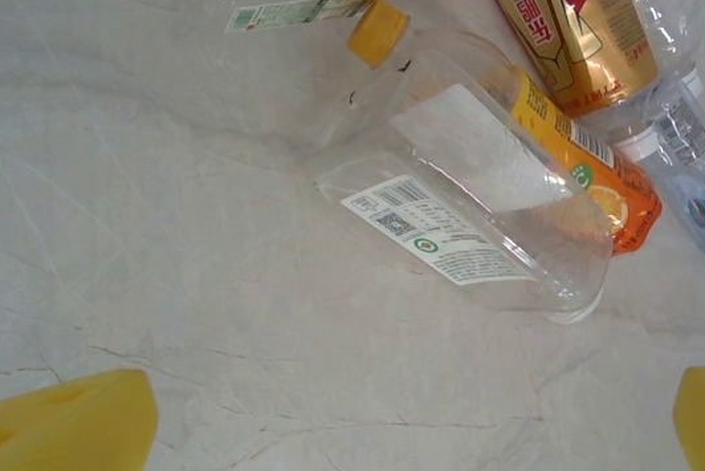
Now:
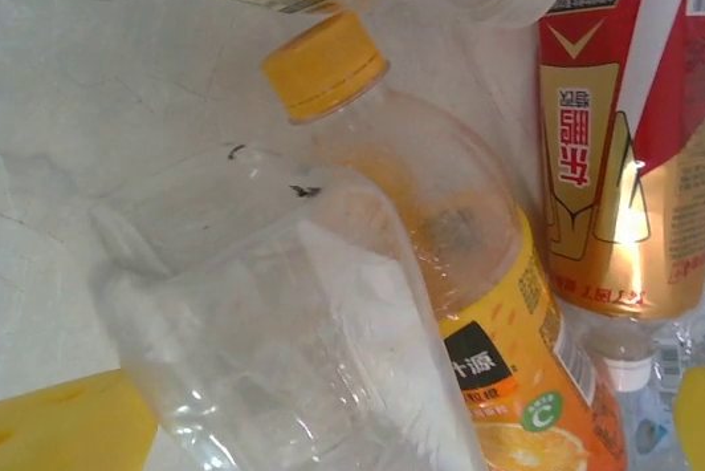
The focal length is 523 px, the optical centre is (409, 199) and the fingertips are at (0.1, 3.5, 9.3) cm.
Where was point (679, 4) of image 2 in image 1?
out of view
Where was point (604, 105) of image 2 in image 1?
out of view
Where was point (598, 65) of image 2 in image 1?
out of view
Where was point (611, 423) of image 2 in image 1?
[635, 177]
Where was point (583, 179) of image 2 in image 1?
[549, 35]
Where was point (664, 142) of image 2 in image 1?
out of view
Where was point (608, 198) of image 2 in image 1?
[568, 36]
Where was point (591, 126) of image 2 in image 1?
[537, 2]
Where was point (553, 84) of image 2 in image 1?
out of view
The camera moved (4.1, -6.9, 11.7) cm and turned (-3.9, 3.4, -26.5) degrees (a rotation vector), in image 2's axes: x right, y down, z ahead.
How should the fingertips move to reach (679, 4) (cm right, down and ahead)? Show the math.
Same point in image 1: out of view, so can't triangulate
Estimated depth ~ 17.0 cm
Right of the camera = (x - centre x) * depth / focal length = (679 - 409) * 17.0 / 523 = 8.8 cm
Down from the camera = (y - centre y) * depth / focal length = (4 - 199) * 17.0 / 523 = -6.3 cm
From the fingertips = (right, down, depth) - fingertips = (8.8, -6.3, 17.0) - (0.1, 3.5, 9.3) = (8.7, -9.8, 7.7) cm
Between the fingers? no
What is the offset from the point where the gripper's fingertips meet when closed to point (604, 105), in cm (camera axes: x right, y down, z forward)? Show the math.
Same point in image 1: out of view, so can't triangulate
Estimated depth ~ 18.8 cm
Right of the camera = (x - centre x) * depth / focal length = (604 - 409) * 18.8 / 523 = 7.0 cm
Down from the camera = (y - centre y) * depth / focal length = (105 - 199) * 18.8 / 523 = -3.4 cm
From the fingertips = (right, down, depth) - fingertips = (7.0, -3.4, 18.8) - (0.1, 3.5, 9.3) = (6.9, -6.9, 9.5) cm
Between the fingers? no
